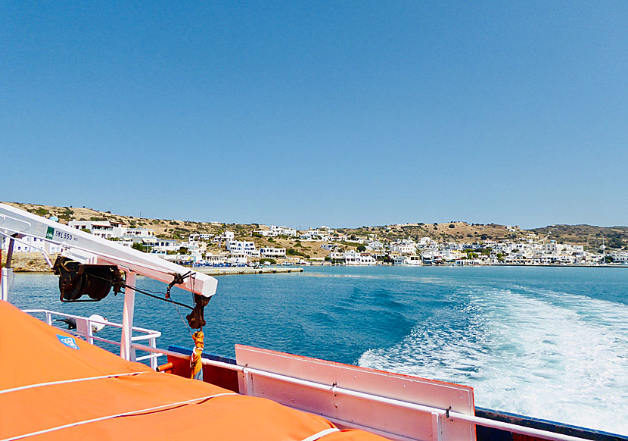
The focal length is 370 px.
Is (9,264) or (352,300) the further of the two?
(352,300)

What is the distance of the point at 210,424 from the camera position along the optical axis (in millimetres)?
2711

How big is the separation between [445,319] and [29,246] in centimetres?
2286

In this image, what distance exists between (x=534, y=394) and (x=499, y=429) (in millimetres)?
7784

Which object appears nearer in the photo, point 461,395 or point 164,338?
point 461,395

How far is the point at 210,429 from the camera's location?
2.64 m

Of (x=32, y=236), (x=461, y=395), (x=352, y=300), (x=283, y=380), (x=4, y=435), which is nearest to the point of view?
(x=4, y=435)

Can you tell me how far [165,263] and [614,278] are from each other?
332ft

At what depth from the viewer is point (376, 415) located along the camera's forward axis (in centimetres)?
377

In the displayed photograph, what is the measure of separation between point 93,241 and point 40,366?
2.27 metres

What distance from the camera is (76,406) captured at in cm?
286

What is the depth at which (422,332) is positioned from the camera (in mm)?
19688

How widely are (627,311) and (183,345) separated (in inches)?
1138

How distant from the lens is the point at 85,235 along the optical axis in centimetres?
507

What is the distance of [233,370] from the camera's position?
16.1 feet

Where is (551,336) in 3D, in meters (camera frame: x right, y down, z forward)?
(10.43, 5.06, 16.03)

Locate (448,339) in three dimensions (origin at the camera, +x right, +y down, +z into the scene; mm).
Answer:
(6274, 5567, 17078)

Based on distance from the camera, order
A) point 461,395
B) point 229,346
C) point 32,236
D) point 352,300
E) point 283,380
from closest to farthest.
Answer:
point 461,395 < point 283,380 < point 32,236 < point 229,346 < point 352,300

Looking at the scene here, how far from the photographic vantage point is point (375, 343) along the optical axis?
1770 cm

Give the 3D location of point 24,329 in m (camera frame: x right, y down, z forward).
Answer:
(-2.65, 1.00, 3.35)

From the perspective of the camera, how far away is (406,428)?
3.61 meters

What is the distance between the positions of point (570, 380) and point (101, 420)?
39.0ft

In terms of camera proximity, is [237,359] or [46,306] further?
[46,306]
